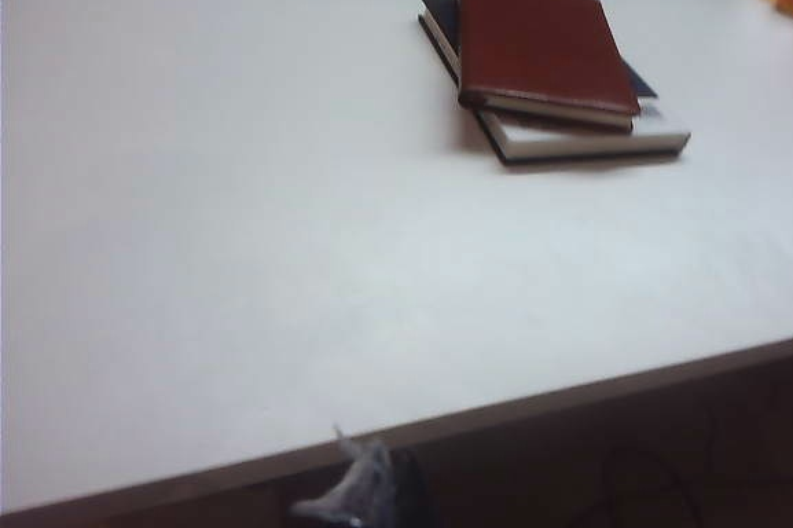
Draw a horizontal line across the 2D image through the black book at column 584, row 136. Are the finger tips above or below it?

Below.

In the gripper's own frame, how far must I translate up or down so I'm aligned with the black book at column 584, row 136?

Down by 10.5cm.

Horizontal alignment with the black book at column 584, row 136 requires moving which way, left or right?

Right.

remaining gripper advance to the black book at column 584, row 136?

41.1cm.

